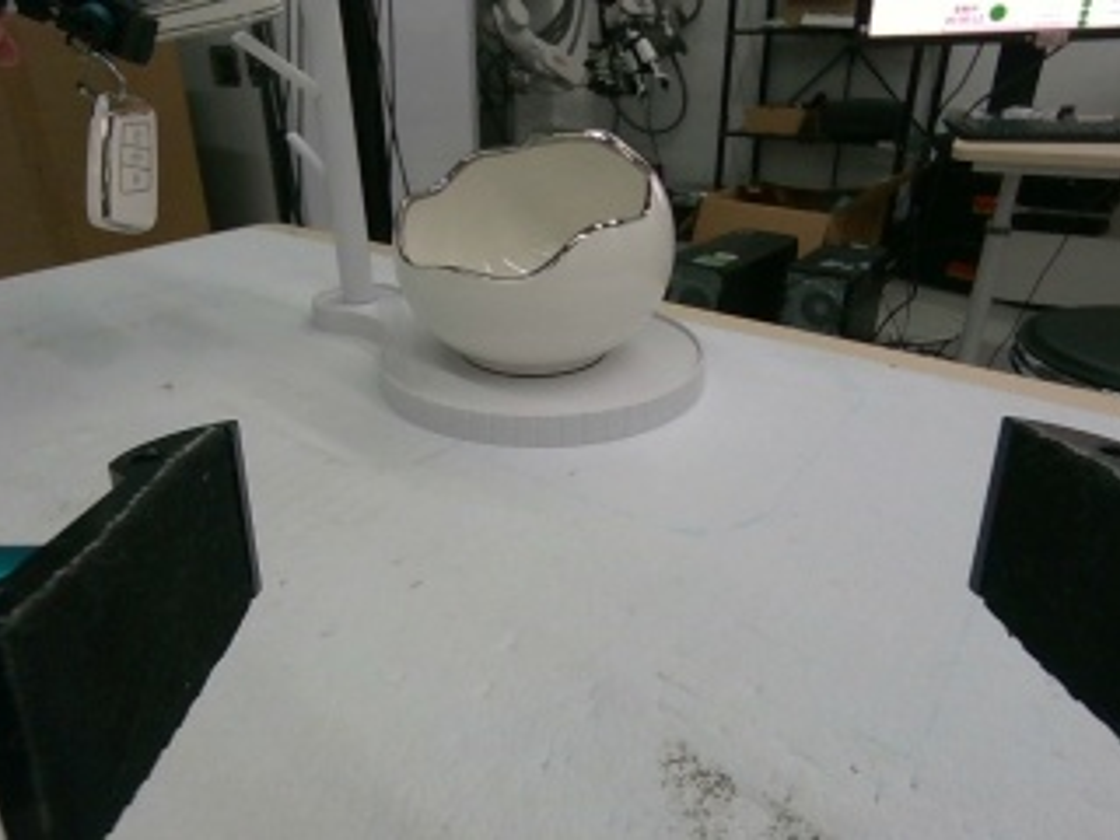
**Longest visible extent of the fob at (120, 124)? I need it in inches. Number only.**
2.5

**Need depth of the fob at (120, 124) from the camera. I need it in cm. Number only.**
35.0

